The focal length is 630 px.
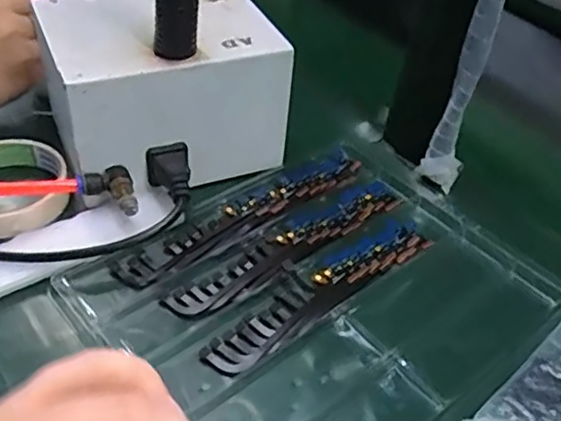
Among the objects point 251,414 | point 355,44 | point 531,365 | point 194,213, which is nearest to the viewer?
point 251,414

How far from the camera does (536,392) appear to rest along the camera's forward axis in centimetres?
35.6

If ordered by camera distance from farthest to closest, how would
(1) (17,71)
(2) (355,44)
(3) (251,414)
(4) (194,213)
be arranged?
(2) (355,44), (1) (17,71), (4) (194,213), (3) (251,414)

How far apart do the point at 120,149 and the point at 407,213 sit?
212mm

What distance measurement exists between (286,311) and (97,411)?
0.25 meters

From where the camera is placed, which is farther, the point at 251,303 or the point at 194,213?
the point at 194,213

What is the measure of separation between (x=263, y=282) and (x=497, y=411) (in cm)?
15.7

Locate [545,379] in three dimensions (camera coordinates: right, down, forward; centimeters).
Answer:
(15.2, 9.7, 36.1)

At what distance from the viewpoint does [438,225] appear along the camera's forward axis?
0.46m

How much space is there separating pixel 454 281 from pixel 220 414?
0.18 metres

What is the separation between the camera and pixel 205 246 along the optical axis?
1.377 feet

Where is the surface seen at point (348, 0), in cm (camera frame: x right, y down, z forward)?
(20.3, -62.4, 190.4)

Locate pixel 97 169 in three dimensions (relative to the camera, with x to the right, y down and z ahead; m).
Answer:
(-0.126, -0.028, 0.427)

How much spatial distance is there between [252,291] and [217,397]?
7.7 centimetres

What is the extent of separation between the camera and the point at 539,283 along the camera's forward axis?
1.410 ft

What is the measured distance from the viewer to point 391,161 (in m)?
0.51

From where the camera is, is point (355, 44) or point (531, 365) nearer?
point (531, 365)

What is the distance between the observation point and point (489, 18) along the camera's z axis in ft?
1.38

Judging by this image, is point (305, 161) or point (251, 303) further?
point (305, 161)

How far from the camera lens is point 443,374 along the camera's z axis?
0.36 m

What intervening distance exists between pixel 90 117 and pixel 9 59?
14.6cm

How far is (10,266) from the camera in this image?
38.4cm

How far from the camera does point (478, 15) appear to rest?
419mm
